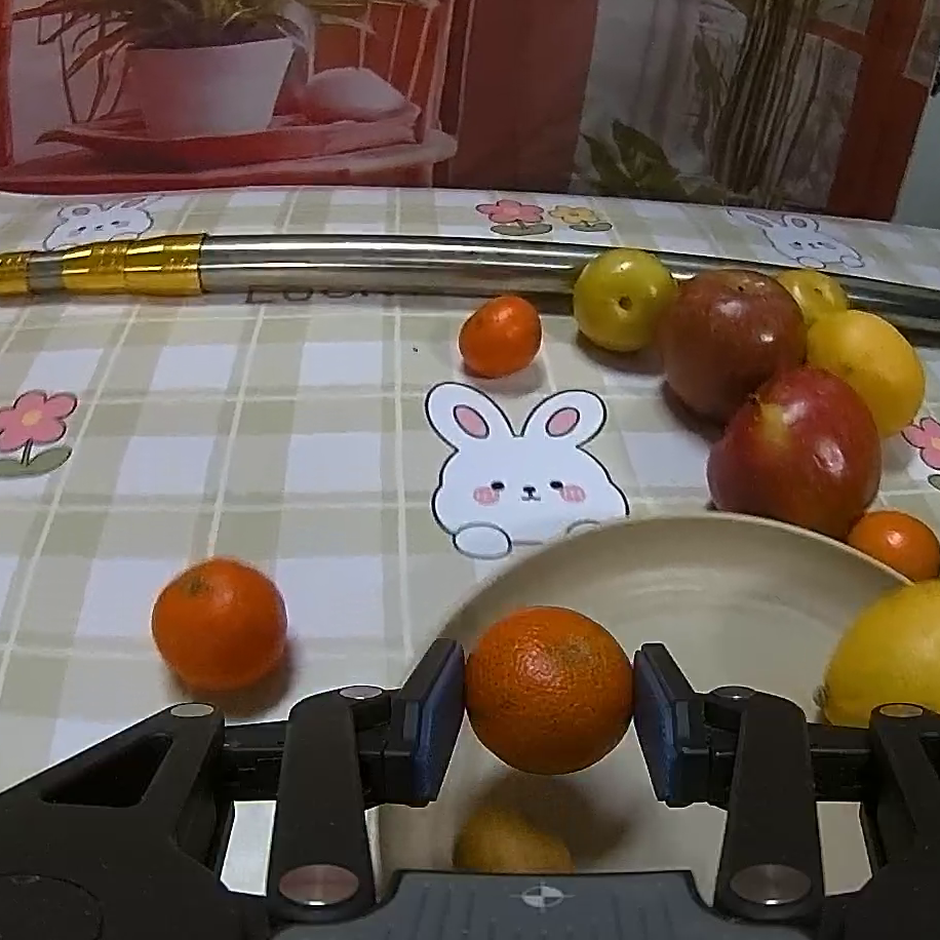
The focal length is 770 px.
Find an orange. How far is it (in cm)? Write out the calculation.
Location: (550, 682)
Endpoints: (549, 608), (549, 774)
Size in the image = 774 - 608 = 166 px
Actual size ~ 3.3 cm
Distance from the camera = focal length * actual size / size in the image = 770 * 3.3 / 166 = 15.3 cm
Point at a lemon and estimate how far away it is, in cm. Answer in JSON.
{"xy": [938, 645], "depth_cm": 18.4}
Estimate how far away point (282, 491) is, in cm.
26.6
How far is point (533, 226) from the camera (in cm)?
44.6
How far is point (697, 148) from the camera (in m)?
0.697
